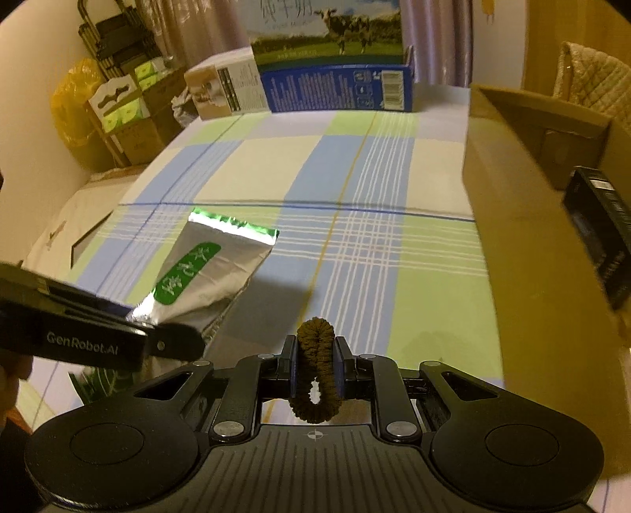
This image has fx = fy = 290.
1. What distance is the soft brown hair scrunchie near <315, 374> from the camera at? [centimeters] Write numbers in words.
thirteen centimetres
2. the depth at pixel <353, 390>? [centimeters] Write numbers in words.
nine centimetres
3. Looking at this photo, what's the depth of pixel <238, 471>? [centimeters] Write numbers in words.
four centimetres
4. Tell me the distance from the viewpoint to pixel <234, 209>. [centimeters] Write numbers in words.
thirty-six centimetres
